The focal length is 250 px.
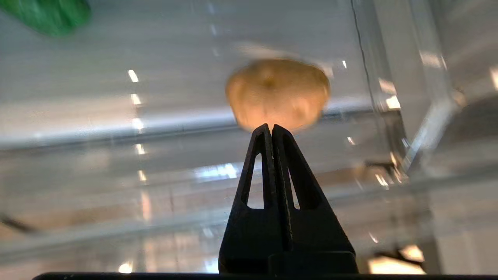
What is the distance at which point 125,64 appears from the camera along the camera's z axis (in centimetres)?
26.2

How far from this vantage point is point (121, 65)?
0.26 meters
